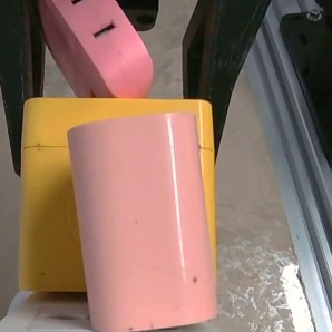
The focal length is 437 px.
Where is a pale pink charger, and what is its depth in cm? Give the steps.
Pixel: (140, 217)
Edge pixels: (135, 116), (160, 329)
Span in pixels = √((160 - 135)² + (329 - 116)²) = 214 px
Physical span ≈ 4.2 cm
Distance from the camera = focal length × physical span / span in pixels = 437 × 4.2 / 214 = 8.6 cm
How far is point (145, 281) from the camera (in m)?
0.09
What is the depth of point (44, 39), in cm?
16.0
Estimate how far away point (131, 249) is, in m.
0.09
